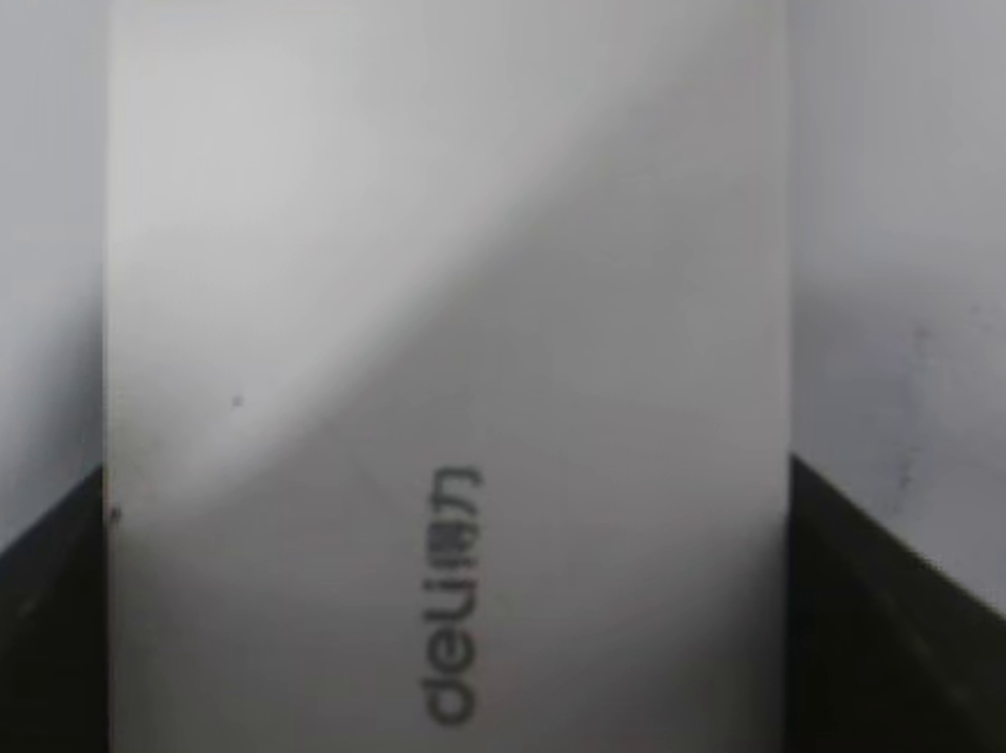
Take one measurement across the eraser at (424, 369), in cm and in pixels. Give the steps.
True span ≈ 6.1 cm
Edges: (106, 369), (788, 369)
Apparent span = 788 - 106 = 682 px
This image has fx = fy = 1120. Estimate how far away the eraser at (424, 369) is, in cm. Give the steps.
Distance = focal length · true span / apparent span = 1120 · 6.1 / 682 = 10.0 cm
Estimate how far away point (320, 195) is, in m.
0.10
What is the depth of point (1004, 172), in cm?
14.1
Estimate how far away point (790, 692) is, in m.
0.10
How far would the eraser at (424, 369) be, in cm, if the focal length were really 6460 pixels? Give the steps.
Distance = focal length · true span / apparent span = 6460 · 6.1 / 682 = 57.8 cm
